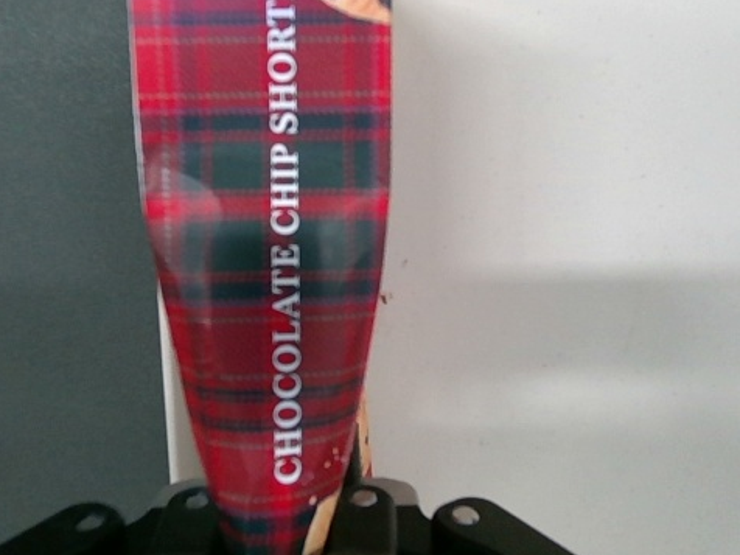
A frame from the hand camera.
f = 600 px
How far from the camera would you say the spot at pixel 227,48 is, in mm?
88
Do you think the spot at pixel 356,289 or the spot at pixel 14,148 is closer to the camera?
spot at pixel 356,289
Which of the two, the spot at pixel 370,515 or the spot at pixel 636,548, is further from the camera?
spot at pixel 636,548
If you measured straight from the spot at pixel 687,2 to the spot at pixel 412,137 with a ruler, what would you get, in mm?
91
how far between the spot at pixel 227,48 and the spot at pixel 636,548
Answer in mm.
218
